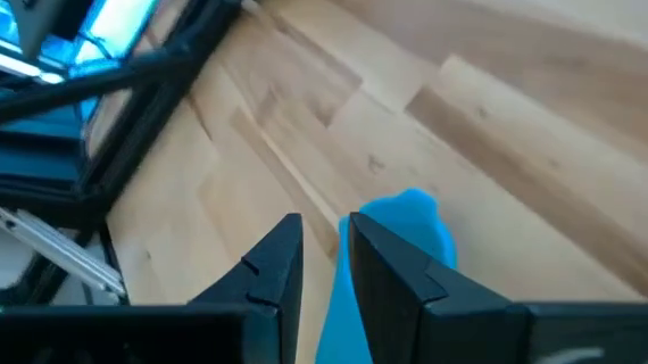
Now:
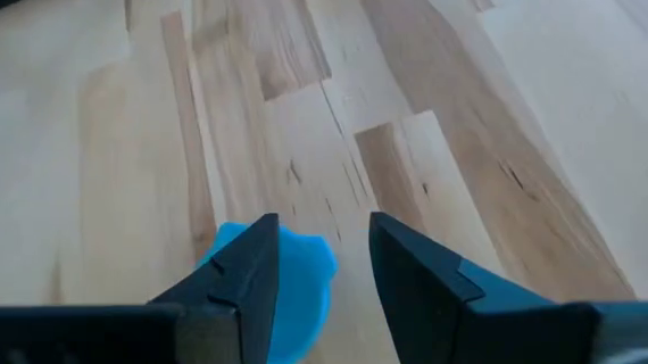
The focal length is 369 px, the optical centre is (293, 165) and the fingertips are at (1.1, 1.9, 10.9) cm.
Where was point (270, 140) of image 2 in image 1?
[344, 151]
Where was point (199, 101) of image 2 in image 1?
[281, 155]
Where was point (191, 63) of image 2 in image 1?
[262, 134]
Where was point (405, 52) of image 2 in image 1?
[407, 29]
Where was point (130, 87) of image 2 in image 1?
[231, 176]
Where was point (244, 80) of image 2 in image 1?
[304, 122]
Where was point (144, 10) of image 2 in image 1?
[215, 121]
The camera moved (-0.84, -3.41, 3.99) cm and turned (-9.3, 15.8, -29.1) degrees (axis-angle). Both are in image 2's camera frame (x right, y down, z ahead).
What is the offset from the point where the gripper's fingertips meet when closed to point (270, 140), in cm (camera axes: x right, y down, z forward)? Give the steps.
Match in image 1: (344, 151)
Lens distortion: small
Corrected for the turn = (344, 151) rotated by (9.3, -15.8, 29.1) degrees = (261, 94)
Parallax in y = 94 − 140 = -46 px
Pixels from centre = 94 − 165 = -71 px
Depth = (focal length × move down − pixels from centre × move ahead) ÷ parallax = (369 × (-3.41) − (-71) × 3.99) ÷ (-46) = (-1258.29 − (-283.29)) ÷ (-46) = -975 ÷ (-46) = 21.2 cm
Right of the camera = (x − centre x) × depth ÷ focal length = (270 − 293) × 21.2 ÷ 369 = -1.3 cm
Down from the camera = (y − centre y) × depth ÷ focal length = (140 − 165) × 21.2 ÷ 369 = -1.4 cm
Offset = (right, down, depth) − fingertips = (-1.3, -1.4, 21.2) − (1.1, 1.9, 10.9) = (-2.4, -3.3, 10.3) cm
Between the fingers? no
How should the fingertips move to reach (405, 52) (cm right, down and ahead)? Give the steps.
Match in image 1: (407, 29)
Lens distortion: small
Corrected for the turn = (407, 29) rotated by (9.3, -15.8, 29.1) degrees = (375, 20)
Parallax in y = 20 − 52 = -32 px
Pixels from centre = 20 − 165 = -145 px
Depth = (focal length × move down − pixels from centre × move ahead) ÷ parallax = (369 × (-3.41) − (-145) × 3.99) ÷ (-32) = (-1258.29 − (-578.55)) ÷ (-32) = -679.74 ÷ (-32) = 21.2 cm
Right of the camera = (x − centre x) × depth ÷ focal length = (405 − 293) × 21.2 ÷ 369 = 6.4 cm
Down from the camera = (y − centre y) × depth ÷ focal length = (52 − 165) × 21.2 ÷ 369 = -6.5 cm
Offset = (right, down, depth) − fingertips = (6.4, -6.5, 21.2) − (1.1, 1.9, 10.9) = (5.3, -8.4, 10.3) cm
Between the fingers? no
